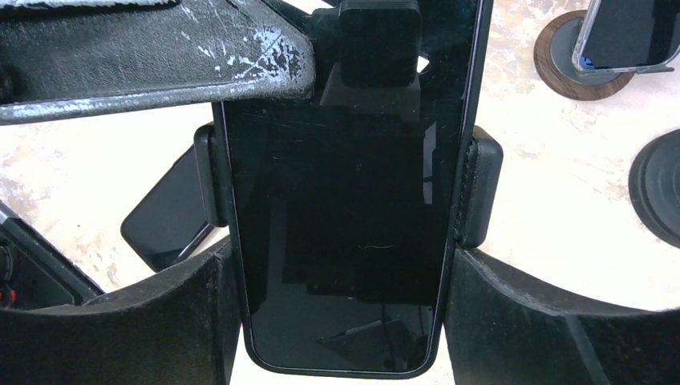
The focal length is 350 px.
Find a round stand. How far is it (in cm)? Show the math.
Location: (655, 168)
Edge pixels: (654, 139), (654, 234)
Apparent span = 234 - 139 = 95 px
Physical span ≈ 8.5 cm
Distance from the camera = focal length × physical span / apparent span = 350 × 8.5 / 95 = 31.3 cm
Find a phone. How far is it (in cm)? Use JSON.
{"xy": [166, 228], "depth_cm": 34.4}
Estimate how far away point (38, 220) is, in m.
0.37
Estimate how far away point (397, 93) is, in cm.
9.6
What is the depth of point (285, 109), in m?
0.10
